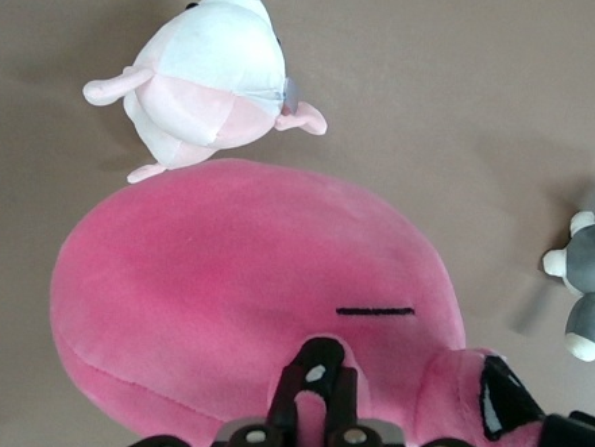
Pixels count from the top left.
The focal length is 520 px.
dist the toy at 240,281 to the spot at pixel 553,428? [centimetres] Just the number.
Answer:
12.6
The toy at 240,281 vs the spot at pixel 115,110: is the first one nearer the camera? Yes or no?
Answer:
Yes
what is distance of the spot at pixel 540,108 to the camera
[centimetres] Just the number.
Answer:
65.2
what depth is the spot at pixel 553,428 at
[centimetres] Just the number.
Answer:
18.2
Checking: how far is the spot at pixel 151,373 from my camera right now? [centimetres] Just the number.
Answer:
17.6
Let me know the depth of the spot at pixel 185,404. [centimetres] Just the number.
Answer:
17.0
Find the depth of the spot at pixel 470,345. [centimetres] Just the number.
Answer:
75.0
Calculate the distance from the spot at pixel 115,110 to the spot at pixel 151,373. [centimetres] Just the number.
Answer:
35.9
